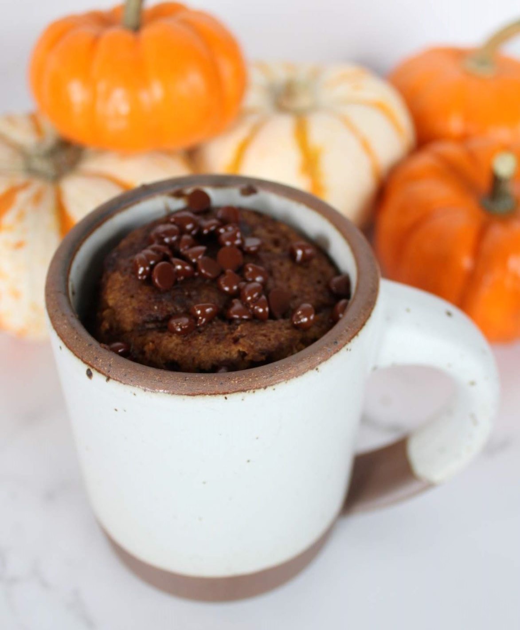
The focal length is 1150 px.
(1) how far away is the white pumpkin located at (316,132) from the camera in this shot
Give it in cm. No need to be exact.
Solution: around 44 cm
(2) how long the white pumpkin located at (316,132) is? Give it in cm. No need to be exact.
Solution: around 8 cm
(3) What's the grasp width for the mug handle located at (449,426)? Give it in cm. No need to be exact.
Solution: around 4 cm
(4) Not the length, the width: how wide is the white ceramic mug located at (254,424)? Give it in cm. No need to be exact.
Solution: around 11 cm
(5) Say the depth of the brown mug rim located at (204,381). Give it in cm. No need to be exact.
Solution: around 28 cm
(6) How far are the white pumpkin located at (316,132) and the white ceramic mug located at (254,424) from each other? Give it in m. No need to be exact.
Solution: around 0.19 m
